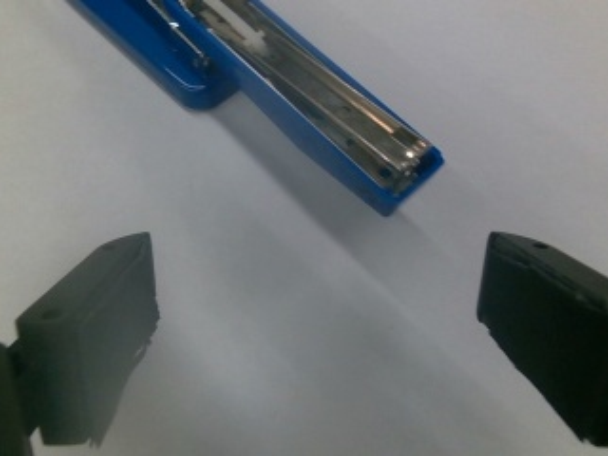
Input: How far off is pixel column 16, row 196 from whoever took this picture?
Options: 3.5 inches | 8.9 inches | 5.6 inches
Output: 5.6 inches
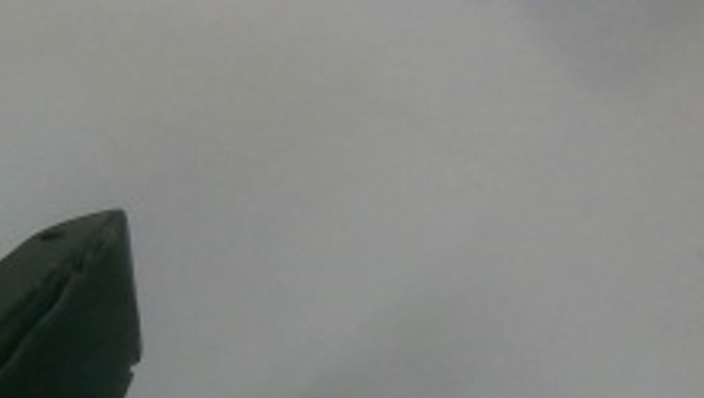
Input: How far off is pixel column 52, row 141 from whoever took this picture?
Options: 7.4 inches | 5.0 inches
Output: 7.4 inches
